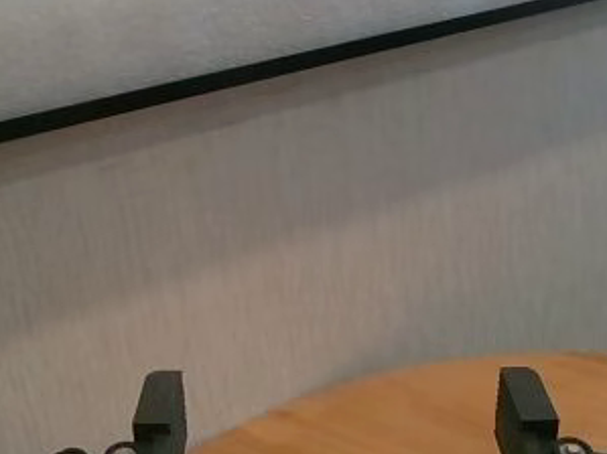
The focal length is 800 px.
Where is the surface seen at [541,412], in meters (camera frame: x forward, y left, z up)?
(0.161, -0.047, -0.037)

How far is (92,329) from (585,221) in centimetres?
45.3

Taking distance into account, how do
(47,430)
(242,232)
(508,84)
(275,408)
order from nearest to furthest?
(47,430), (242,232), (275,408), (508,84)

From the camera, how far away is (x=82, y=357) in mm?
493

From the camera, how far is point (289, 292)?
567 millimetres

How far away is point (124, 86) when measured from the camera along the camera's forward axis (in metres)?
0.45

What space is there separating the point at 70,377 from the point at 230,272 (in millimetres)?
121

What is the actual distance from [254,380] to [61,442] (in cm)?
13.7

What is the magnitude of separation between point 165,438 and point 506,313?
57.1cm

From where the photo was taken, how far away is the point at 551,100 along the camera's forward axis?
66.1 cm

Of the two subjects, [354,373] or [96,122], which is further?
[354,373]

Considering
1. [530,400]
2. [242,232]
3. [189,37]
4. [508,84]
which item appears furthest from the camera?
[508,84]

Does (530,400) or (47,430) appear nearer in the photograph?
(530,400)

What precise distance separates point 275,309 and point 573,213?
0.31 meters

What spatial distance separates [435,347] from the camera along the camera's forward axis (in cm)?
65.6

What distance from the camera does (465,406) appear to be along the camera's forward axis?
1.802 ft

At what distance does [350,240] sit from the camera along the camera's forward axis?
0.58 m

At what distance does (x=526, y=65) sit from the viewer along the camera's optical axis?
2.092 ft

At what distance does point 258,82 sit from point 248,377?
0.21 m

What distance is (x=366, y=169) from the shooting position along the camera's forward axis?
57.7 cm

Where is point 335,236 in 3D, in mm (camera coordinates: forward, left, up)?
(576, -23, -6)

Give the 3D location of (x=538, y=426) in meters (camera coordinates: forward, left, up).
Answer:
(0.160, -0.046, -0.039)
